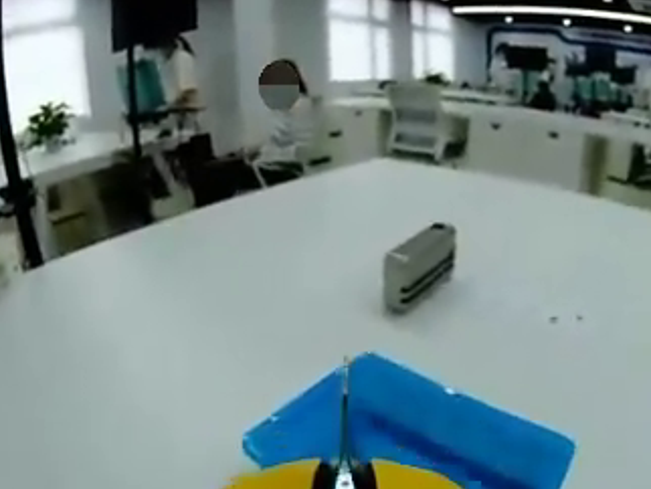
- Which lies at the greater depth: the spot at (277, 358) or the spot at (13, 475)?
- The spot at (277, 358)
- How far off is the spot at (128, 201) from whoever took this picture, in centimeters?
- Around 252.1 centimeters
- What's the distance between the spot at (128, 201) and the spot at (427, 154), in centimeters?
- Around 205.6 centimeters
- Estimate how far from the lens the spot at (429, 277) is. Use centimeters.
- Around 46.8 centimeters
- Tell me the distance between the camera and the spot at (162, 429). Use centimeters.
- Around 30.5 centimeters
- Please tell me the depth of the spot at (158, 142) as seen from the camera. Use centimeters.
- Around 205.6 centimeters
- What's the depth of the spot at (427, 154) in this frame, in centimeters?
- Around 293.7 centimeters
